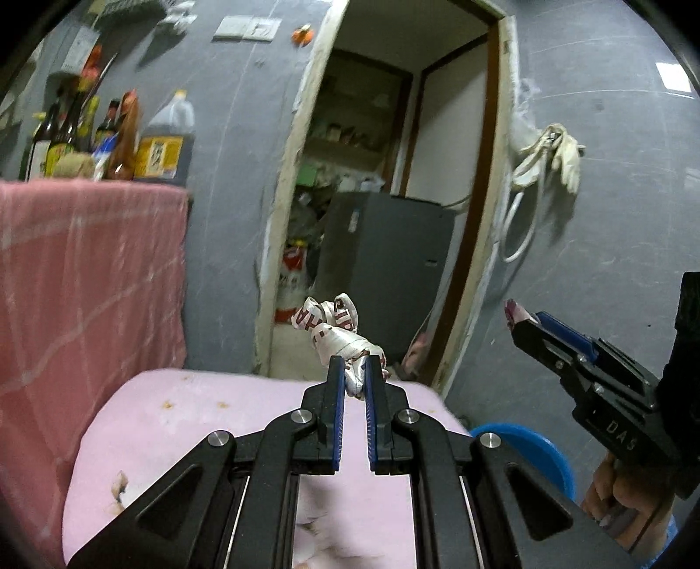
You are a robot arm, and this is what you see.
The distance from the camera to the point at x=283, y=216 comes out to 26 inches.
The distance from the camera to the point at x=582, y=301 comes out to 23 inches.
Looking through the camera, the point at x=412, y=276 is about 49 inches away.
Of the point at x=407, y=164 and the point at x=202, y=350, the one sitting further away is the point at x=407, y=164.
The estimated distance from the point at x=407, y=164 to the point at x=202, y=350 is 70 inches.
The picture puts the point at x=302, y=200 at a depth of 63 inches.
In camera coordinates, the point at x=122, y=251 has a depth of 10 inches.
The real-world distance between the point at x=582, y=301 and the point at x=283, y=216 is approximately 36 inches.
